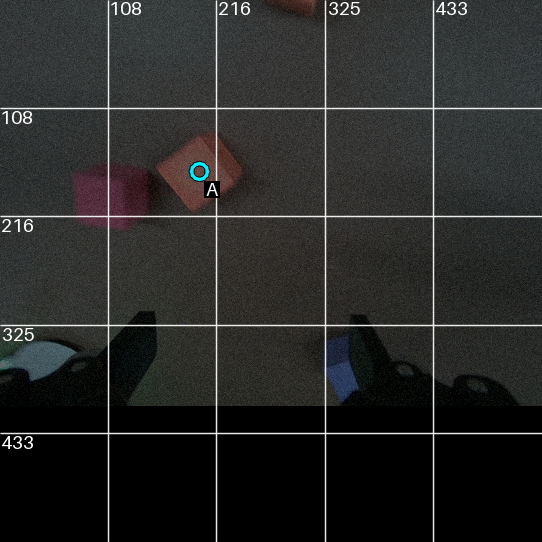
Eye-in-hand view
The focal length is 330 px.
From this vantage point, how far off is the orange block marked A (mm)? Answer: approx. 346 mm
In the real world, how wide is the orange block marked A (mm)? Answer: approx. 76 mm
